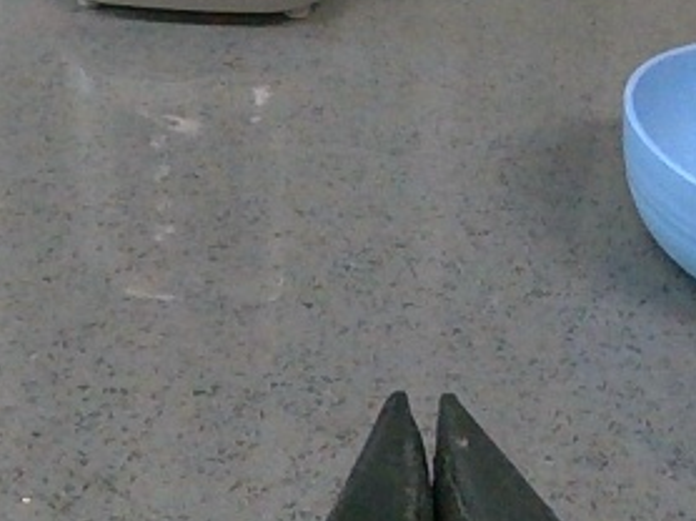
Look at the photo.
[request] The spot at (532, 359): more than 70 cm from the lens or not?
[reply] no
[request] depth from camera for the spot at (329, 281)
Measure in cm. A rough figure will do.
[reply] It's about 34 cm away.
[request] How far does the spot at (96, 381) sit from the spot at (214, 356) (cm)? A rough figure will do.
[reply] I'd say 4 cm.
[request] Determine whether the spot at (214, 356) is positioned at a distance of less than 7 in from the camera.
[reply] no
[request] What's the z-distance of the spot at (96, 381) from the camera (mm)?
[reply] It's 299 mm away.
